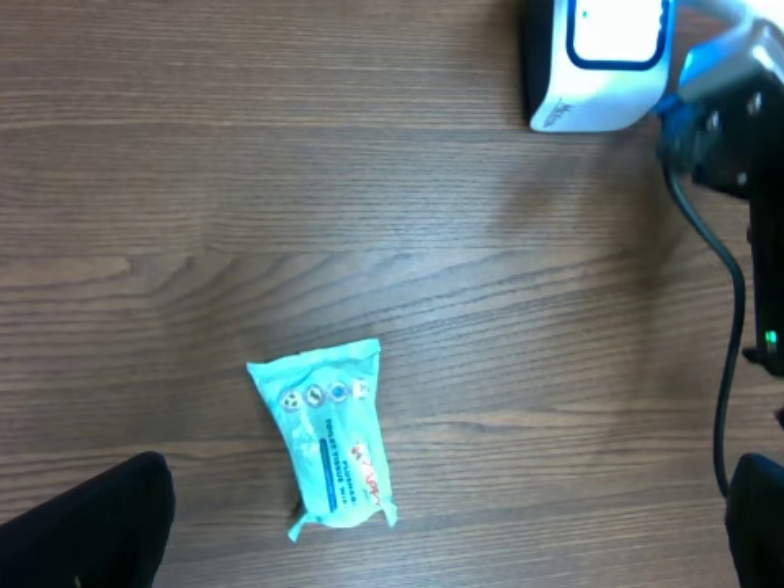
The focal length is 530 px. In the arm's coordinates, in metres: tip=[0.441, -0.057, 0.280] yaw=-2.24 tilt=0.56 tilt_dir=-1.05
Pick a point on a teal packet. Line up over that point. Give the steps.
Teal packet: pixel (317, 384)
Where the gripper would land: (349, 368)
Gap right in the picture ≈ -0.021 m
Gap up in the picture ≈ -0.010 m
Picture right, in the arm's axes = (cos(yaw), sin(yaw)) = (cos(-2.24), sin(-2.24)) = (-0.620, -0.784)
Picture up, in the arm's axes = (-sin(yaw), cos(yaw)) = (0.784, -0.620)
Move = gap right · picture right + gap up · picture up = -0.021 · (-0.620, -0.784) + (-0.010) · (0.784, -0.620) = (0.005, 0.023) m
Target = tip + move = (0.441, -0.057) + (0.005, 0.023) = (0.446, -0.034) m
Distance to move = √(0.005² + 0.023²) = 0.024 m
Lined up already (within 0.02 m)? 0.024 ≥ 0.02, so no
